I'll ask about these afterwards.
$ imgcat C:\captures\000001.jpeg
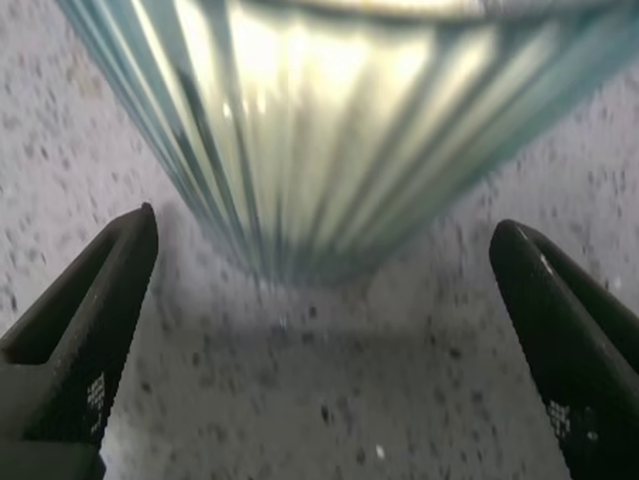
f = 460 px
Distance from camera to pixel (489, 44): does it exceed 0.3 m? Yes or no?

no

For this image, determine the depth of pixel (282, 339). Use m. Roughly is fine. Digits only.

0.13

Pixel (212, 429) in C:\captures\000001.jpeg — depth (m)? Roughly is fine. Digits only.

0.12

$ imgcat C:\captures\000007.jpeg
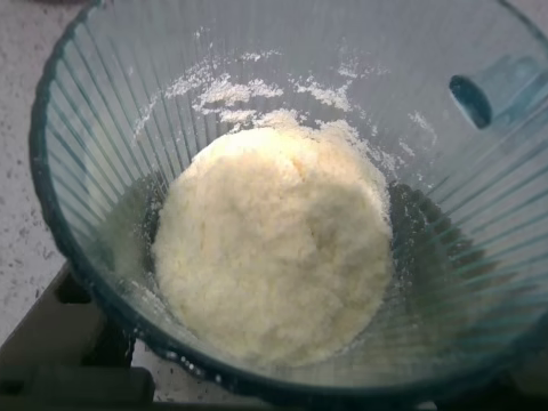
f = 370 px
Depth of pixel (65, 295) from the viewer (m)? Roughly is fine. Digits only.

0.08

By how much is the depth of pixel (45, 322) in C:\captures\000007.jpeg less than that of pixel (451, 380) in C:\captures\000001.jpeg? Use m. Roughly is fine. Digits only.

0.06

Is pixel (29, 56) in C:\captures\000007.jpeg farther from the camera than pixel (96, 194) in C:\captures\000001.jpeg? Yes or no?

yes

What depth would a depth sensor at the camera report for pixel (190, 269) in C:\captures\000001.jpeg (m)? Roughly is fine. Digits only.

0.13

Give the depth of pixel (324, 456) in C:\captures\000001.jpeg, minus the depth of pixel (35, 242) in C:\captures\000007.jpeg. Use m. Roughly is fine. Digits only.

-0.04

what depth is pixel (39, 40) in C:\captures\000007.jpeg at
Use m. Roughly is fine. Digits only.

0.21

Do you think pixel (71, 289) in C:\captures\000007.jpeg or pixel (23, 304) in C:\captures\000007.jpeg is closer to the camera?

pixel (71, 289) in C:\captures\000007.jpeg

